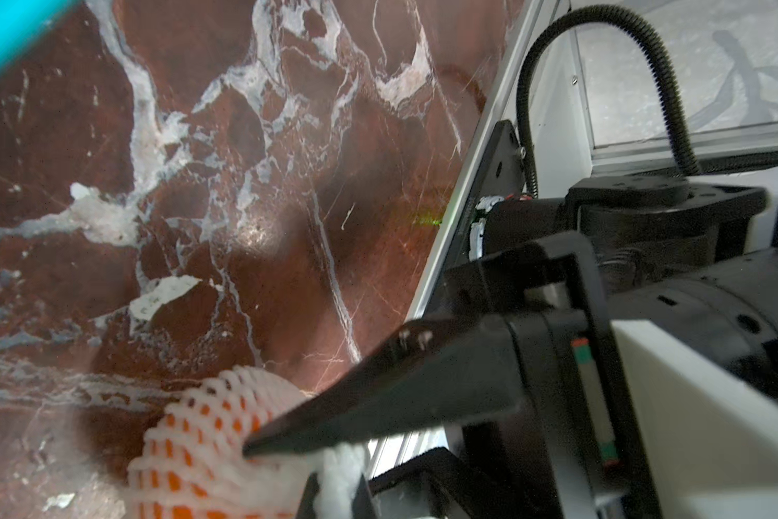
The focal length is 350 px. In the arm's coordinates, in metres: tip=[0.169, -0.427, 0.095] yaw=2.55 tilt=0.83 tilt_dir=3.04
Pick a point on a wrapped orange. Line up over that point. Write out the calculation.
Wrapped orange: at (187, 516)
Going straight down, the gripper lands at: (208, 399)
Gap right in the picture ≈ -0.026 m
Gap up in the picture ≈ -0.015 m
Picture right, in the arm's axes = (cos(yaw), sin(yaw)) = (cos(2.55), sin(2.55)) = (-0.830, 0.558)
Picture up, in the arm's axes = (-sin(yaw), cos(yaw)) = (-0.558, -0.830)
Move = gap right · picture right + gap up · picture up = -0.026 · (-0.830, 0.558) + (-0.015) · (-0.558, -0.830) = (0.030, -0.002) m
Target = tip + move = (0.169, -0.427) + (0.030, -0.002) = (0.199, -0.429) m
Distance to move = √(0.030² + (-0.002)²) = 0.030 m
Already lined up (within 0.02 m)? 0.030 ≥ 0.02, so no
